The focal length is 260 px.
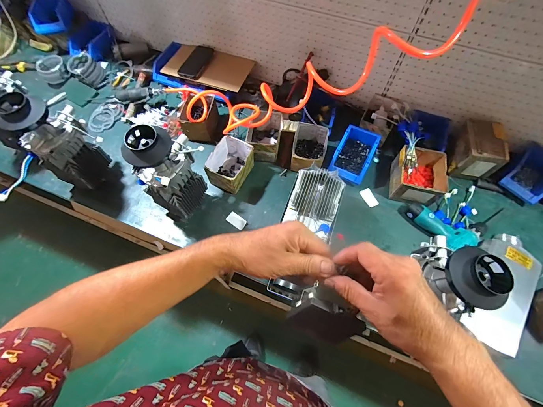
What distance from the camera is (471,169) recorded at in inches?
34.25

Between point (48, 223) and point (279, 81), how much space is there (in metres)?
1.57

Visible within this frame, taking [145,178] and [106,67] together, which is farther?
[106,67]

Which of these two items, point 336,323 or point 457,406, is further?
point 336,323

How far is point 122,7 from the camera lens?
1.10 meters

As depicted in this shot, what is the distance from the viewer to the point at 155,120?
3.312 ft

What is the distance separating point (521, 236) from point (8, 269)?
2.34 metres

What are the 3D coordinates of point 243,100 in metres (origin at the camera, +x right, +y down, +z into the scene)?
(-0.107, -0.397, 1.018)

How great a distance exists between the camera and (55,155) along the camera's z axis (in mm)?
720

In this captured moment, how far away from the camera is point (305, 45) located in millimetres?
899

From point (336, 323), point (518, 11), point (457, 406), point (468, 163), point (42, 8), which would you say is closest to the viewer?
point (457, 406)

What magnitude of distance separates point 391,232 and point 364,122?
384 mm

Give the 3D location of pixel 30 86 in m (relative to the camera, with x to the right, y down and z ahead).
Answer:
(-1.028, -0.500, 1.130)

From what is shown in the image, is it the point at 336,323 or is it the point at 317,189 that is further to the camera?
the point at 317,189

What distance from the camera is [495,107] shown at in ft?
2.75

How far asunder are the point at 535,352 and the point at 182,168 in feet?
3.38

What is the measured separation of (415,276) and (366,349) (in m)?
1.34

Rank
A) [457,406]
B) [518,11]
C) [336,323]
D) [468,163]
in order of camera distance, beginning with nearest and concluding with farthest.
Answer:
1. [457,406]
2. [336,323]
3. [518,11]
4. [468,163]

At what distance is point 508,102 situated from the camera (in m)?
0.81

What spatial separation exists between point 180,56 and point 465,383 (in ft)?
4.03

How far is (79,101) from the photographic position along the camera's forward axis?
1098mm

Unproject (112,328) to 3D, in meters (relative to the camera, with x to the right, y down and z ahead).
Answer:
(-0.176, 0.138, 0.292)

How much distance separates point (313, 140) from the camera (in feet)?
3.10
